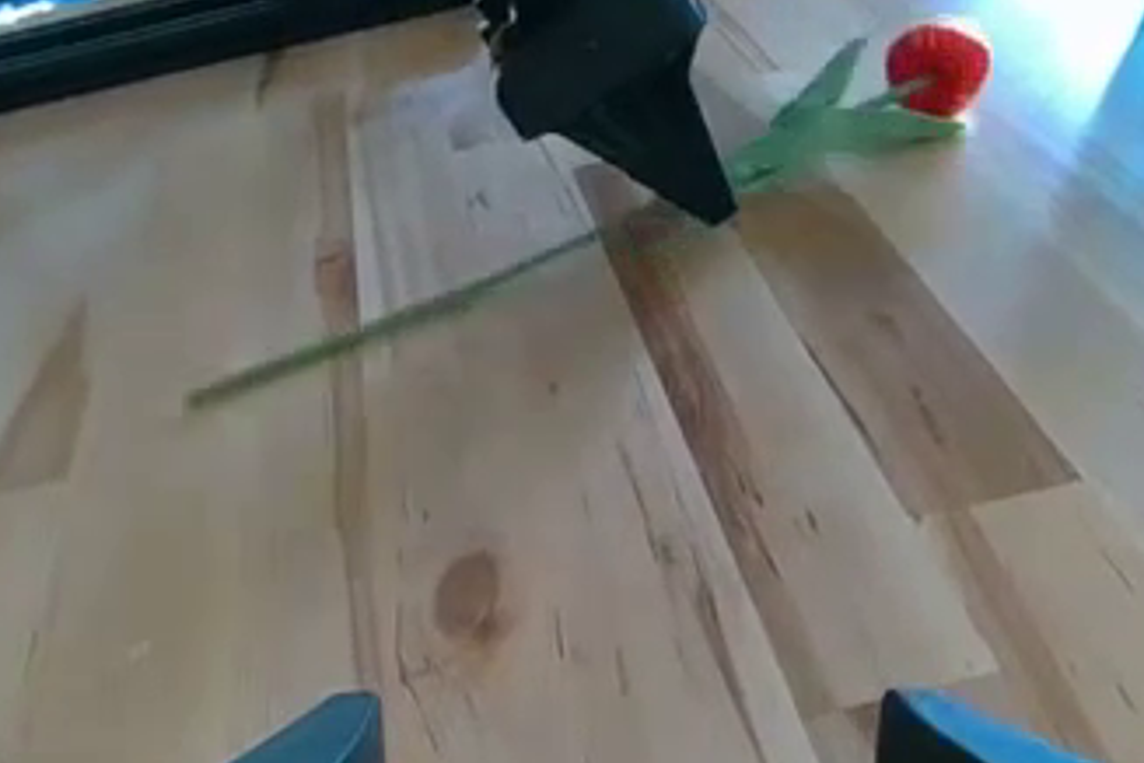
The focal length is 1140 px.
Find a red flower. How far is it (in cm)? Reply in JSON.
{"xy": [942, 54], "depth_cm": 41.4}
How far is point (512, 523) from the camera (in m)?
0.30
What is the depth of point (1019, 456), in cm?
28.7
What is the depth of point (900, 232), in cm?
37.5
